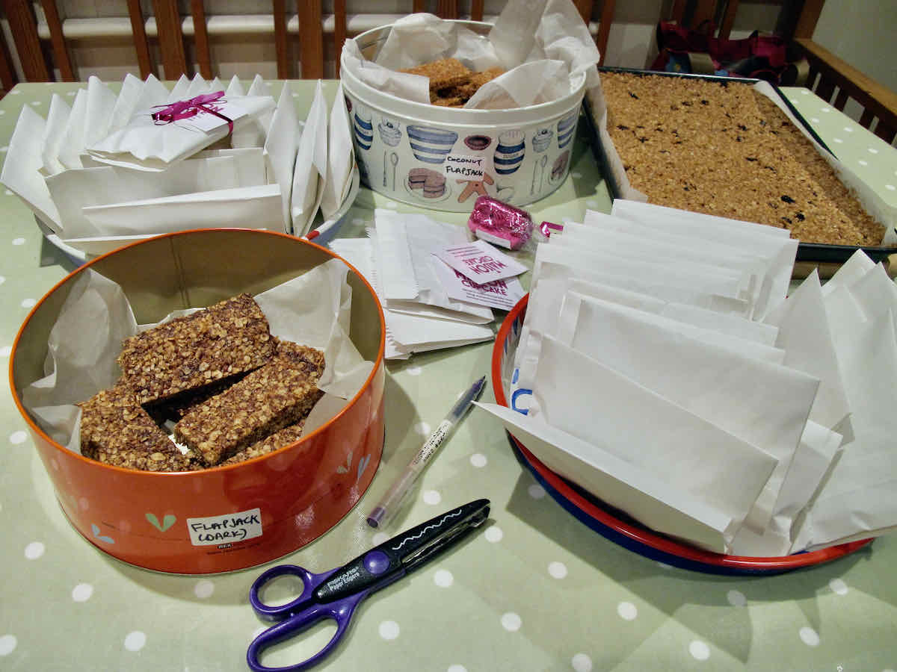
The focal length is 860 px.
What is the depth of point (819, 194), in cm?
73.2
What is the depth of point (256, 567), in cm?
45.8
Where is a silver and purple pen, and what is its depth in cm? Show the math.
Position in the image: (423, 458)
Endpoints: (371, 526), (484, 377)
Span in the image = sqrt((484 - 371)^2 + (526 - 377)^2) = 187 px
Physical span: about 11.0 cm
Distance = focal length * physical span / span in the image = 860 * 11.0 / 187 = 50.6 cm
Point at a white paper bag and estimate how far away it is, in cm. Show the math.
Position in the image: (699, 380)
Endpoints: (564, 299), (798, 439)
Span in the image = sqrt((798 - 564)^2 + (439 - 299)^2) = 273 px
Physical span: about 13.9 cm
Distance = focal length * physical span / span in the image = 860 * 13.9 / 273 = 43.8 cm
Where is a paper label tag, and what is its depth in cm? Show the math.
Position in the image: (480, 261)
Endpoints: (433, 252), (524, 270)
Span in the image = sqrt((524 - 433)^2 + (270 - 252)^2) = 93 px
Physical span: about 6.9 cm
Distance = focal length * physical span / span in the image = 860 * 6.9 / 93 = 63.8 cm
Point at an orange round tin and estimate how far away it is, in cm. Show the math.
Position in the image: (214, 494)
Endpoints: (209, 231), (217, 570)
Span in the image = sqrt((217 - 209)^2 + (570 - 231)^2) = 339 px
Physical span: about 17.7 cm
Distance = focal length * physical span / span in the image = 860 * 17.7 / 339 = 44.9 cm
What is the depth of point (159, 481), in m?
0.403
